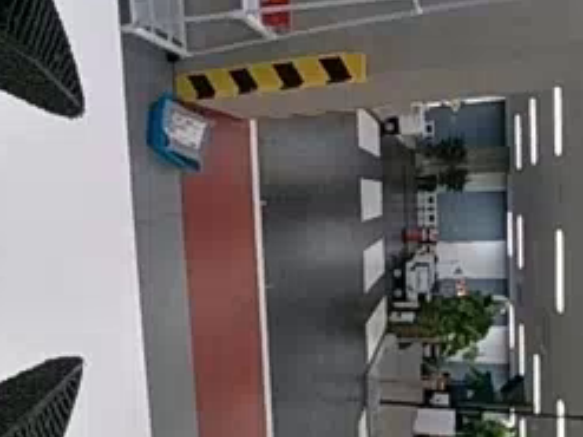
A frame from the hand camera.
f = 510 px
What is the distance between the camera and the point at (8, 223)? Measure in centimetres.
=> ~35.0 cm.
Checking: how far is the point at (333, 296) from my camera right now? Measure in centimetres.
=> ~500.1 cm.
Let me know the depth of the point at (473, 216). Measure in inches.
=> ~414.1 in.
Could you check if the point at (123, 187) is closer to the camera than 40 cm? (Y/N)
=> N.
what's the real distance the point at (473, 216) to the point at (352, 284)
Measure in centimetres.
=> ~555.4 cm.
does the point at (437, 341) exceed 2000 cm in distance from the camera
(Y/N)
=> N.
